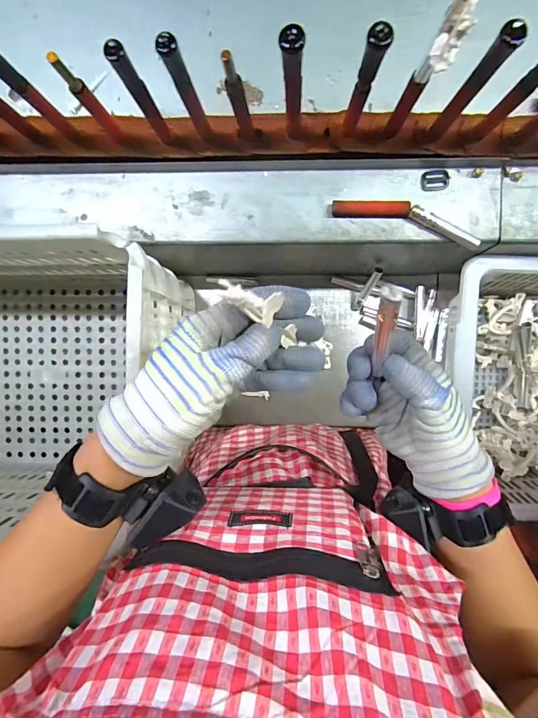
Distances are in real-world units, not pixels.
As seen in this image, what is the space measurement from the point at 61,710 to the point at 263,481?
0.804ft

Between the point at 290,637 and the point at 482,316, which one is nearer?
the point at 290,637

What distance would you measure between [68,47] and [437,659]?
0.693 metres

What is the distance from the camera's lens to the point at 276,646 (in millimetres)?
222

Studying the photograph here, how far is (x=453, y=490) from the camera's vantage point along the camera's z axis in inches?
12.34

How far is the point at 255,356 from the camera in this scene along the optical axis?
243 millimetres

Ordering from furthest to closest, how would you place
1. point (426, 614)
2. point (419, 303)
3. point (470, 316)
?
point (419, 303), point (470, 316), point (426, 614)

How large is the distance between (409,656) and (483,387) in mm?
534

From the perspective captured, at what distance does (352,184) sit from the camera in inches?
18.10

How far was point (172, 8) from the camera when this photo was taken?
0.452 metres

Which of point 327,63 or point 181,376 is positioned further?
point 327,63

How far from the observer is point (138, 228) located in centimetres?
47.0

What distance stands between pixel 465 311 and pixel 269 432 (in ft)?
1.038

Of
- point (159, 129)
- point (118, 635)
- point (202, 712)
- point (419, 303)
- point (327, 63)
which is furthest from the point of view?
point (419, 303)

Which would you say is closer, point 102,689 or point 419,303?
point 102,689

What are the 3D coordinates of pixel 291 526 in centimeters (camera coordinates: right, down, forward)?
(1.8, 13.7, 30.7)

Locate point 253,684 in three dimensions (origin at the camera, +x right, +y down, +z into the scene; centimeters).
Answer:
(-0.8, 16.7, 19.2)

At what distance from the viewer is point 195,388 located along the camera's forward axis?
0.753 ft

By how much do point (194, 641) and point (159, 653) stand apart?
0.019 m

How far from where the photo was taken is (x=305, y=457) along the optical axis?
0.434 m

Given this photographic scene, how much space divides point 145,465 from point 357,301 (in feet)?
1.581

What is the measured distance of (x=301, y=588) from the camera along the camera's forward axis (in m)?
0.246

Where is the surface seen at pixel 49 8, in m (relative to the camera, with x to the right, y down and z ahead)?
(-0.270, -0.429, 0.457)
